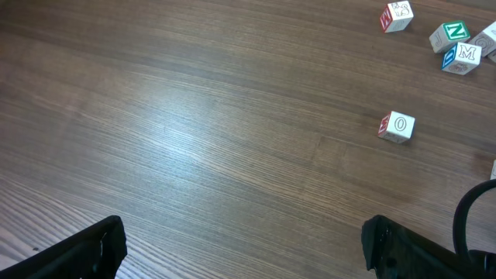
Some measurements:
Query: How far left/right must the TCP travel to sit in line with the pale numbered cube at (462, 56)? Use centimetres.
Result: right 29.4 cm
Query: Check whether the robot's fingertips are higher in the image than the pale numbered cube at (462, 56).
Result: no
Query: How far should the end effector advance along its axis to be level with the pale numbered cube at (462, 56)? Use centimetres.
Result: 28.7 cm
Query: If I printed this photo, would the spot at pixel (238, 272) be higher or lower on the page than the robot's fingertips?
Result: lower
